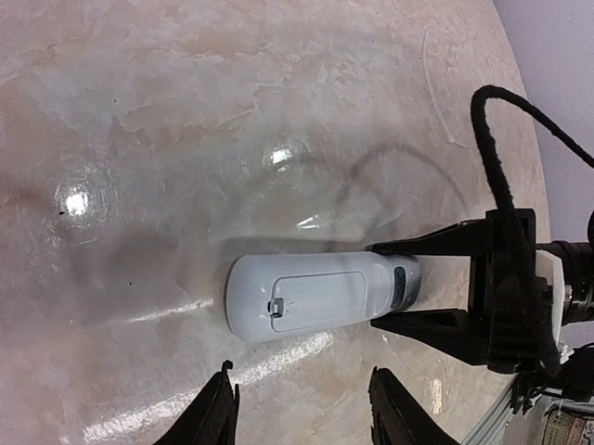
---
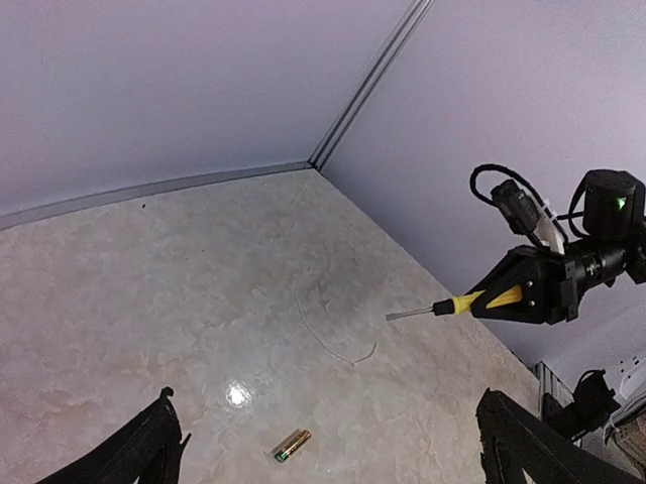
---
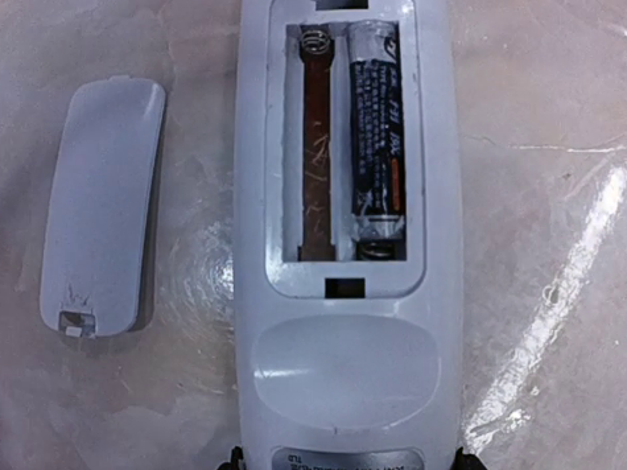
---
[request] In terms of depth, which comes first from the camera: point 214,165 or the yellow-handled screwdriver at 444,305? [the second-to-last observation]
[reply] the yellow-handled screwdriver at 444,305
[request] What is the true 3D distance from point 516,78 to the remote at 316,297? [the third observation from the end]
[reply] 559 mm
